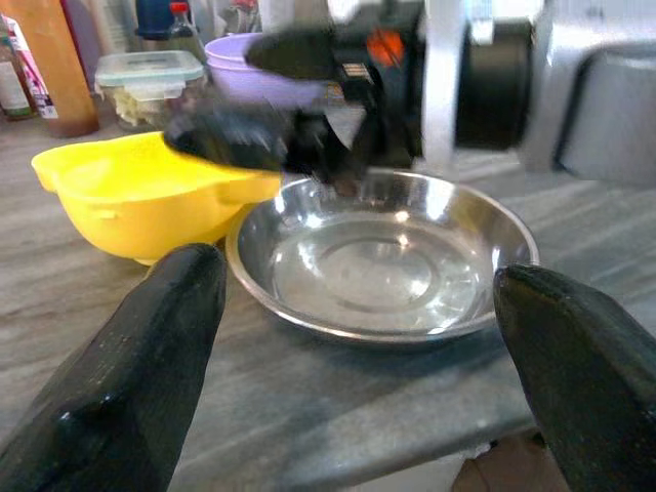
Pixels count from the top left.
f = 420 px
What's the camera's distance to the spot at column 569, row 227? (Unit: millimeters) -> 283mm.
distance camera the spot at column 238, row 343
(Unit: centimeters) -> 19.6cm.
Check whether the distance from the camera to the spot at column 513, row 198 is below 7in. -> No.
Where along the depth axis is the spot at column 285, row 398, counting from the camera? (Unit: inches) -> 6.8in.
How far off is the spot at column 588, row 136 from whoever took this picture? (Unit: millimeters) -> 129mm.
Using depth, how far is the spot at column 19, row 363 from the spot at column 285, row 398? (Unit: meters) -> 0.124m.
